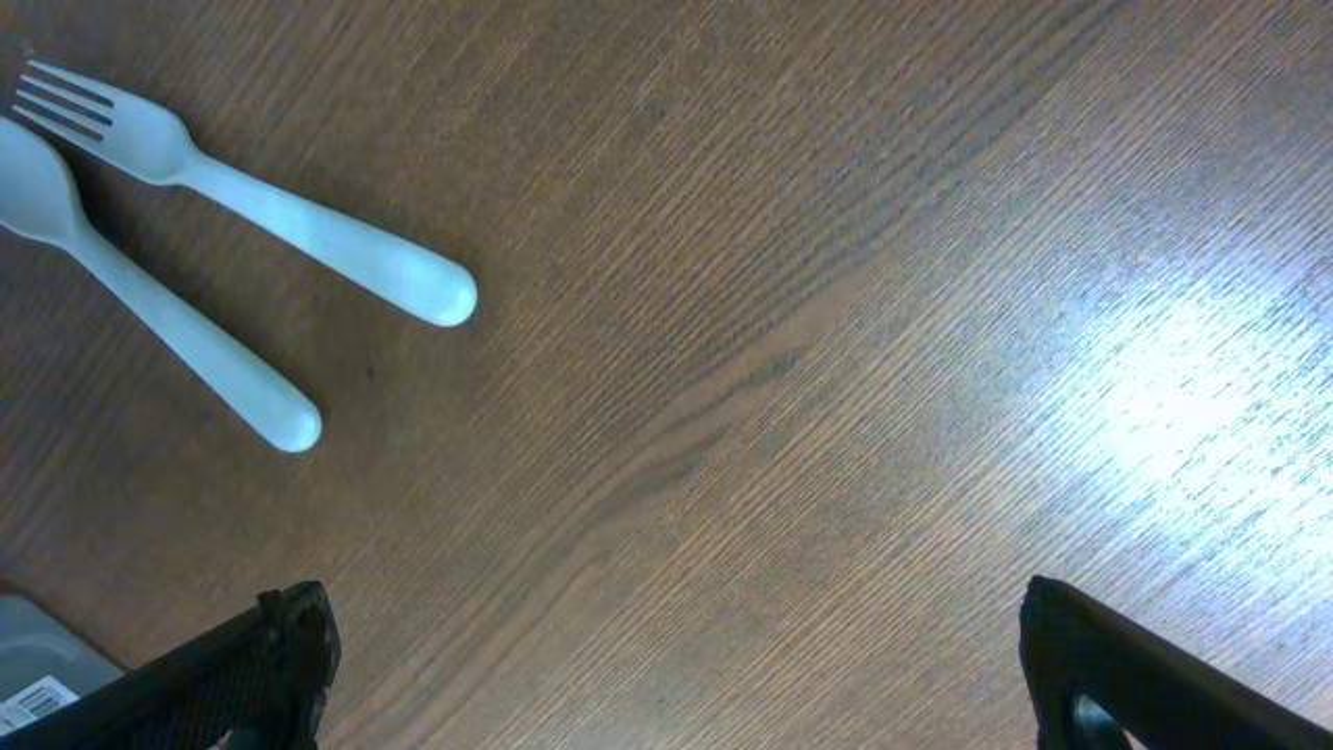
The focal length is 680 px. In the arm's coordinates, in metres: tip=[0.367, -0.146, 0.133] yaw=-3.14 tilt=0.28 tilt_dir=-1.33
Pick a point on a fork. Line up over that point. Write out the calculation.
Fork: at (136, 136)
Spot straight below the gripper: (690, 411)
Error right in the picture ~ -0.185 m
Error up in the picture ~ 0.091 m
Picture right, in the arm's axes = (cos(yaw), sin(yaw)) = (cos(-3.14), sin(-3.14)) = (-1.000, -0.002)
Picture up, in the arm's axes = (-sin(yaw), cos(yaw)) = (0.002, -1.000)
Move = error right * picture right + error up * picture up = -0.185 * (-1.000, -0.002) + 0.091 * (0.002, -1.000) = (0.185, -0.091) m
New position = tip + move = (0.367, -0.146) + (0.185, -0.091) = (0.552, -0.237) m
Distance to move = sqrt(0.185**2 + (-0.091)**2) = 0.206 m
Lined up already (within 0.02 m)? 0.206 >= 0.02, so no
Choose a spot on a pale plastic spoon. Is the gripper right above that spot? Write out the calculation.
Pale plastic spoon: at (44, 217)
Spot straight below the gripper: (690, 411)
Error right in the picture ~ -0.221 m
Error up in the picture ~ 0.064 m
Picture right, in the arm's axes = (cos(yaw), sin(yaw)) = (cos(-3.14), sin(-3.14)) = (-1.000, -0.002)
Picture up, in the arm's axes = (-sin(yaw), cos(yaw)) = (0.002, -1.000)
Move = error right * picture right + error up * picture up = -0.221 * (-1.000, -0.002) + 0.064 * (0.002, -1.000) = (0.221, -0.064) m
New position = tip + move = (0.367, -0.146) + (0.221, -0.064) = (0.588, -0.210) m
Distance to move = sqrt(0.221**2 + (-0.064)**2) = 0.230 m
Lined up (within 0.02 m)? 0.230 >= 0.02, so no
